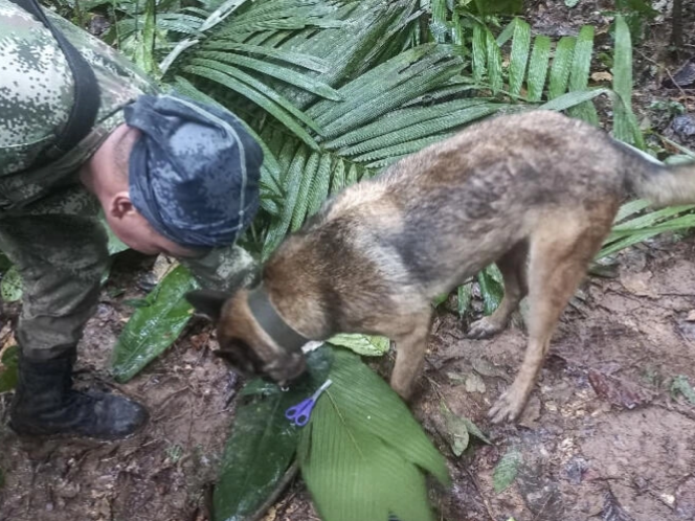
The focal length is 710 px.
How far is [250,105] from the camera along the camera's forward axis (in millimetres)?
4176

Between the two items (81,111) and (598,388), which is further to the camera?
(598,388)

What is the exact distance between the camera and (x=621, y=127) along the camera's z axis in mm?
4116

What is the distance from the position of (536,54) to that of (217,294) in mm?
2678

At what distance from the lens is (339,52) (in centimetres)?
425

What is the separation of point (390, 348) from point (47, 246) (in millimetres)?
1721

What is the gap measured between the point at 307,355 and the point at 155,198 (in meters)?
1.50

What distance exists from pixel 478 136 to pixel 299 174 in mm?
1209

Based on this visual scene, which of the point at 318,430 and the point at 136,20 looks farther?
the point at 136,20

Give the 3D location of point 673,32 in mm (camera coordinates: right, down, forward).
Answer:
(2264, -1581, 4935)

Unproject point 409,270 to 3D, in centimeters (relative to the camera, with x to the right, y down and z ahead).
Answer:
(26, 4, 296)

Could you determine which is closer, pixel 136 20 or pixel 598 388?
pixel 598 388

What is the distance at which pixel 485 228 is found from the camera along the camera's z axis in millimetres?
2928

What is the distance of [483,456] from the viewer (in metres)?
3.24

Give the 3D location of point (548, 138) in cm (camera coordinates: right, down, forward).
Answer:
(84, -51, 296)

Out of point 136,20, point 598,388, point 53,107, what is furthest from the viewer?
point 136,20

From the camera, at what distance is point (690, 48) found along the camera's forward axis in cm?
507

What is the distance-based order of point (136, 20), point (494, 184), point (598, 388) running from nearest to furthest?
point (494, 184) → point (598, 388) → point (136, 20)

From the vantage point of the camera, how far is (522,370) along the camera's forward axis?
3349 millimetres

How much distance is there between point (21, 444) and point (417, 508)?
6.46 ft

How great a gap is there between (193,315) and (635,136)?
2702 millimetres

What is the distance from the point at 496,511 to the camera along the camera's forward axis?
9.84ft

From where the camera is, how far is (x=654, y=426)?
128 inches
